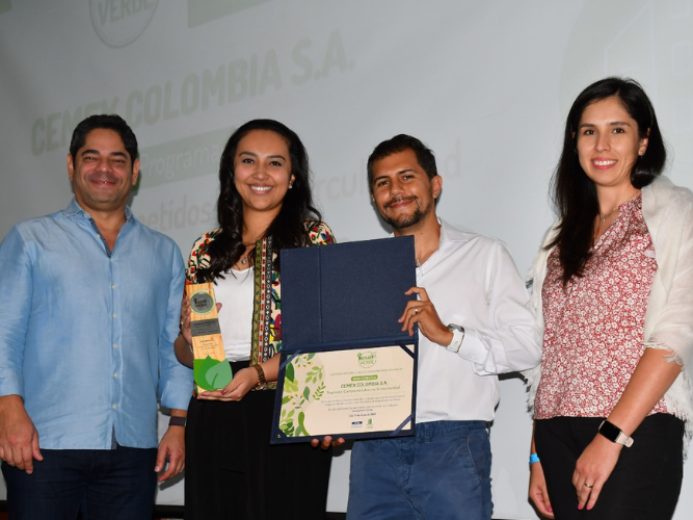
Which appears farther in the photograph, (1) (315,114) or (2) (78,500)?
(1) (315,114)

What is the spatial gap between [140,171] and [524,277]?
2.04m

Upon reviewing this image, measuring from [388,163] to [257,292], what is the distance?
1.90ft

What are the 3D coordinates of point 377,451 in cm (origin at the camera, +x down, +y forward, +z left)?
(54, 219, -9)

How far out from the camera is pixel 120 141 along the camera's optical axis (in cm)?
274

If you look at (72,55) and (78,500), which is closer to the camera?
(78,500)

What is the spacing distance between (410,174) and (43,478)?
1466 mm

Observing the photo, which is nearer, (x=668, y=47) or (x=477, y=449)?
(x=477, y=449)

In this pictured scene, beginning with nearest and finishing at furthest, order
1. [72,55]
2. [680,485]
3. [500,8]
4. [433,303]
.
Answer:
[680,485], [433,303], [500,8], [72,55]

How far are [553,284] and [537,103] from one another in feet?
2.86

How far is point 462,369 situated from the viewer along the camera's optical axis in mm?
2237

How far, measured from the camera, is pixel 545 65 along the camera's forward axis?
2.77 metres

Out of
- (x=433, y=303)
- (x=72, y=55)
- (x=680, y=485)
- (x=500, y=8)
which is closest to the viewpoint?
(x=680, y=485)

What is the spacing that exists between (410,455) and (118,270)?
1.17 m

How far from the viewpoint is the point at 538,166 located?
2.76 metres

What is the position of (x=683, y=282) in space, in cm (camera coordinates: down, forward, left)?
(5, 189, -82)

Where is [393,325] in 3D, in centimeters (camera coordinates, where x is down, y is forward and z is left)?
(18, 212, -13)

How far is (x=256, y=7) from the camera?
3589 mm

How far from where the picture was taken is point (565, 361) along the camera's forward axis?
80.9 inches

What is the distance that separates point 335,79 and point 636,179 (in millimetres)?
1528

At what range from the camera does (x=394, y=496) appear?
2.15 m

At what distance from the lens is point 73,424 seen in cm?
242

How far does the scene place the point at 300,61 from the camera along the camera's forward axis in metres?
3.41
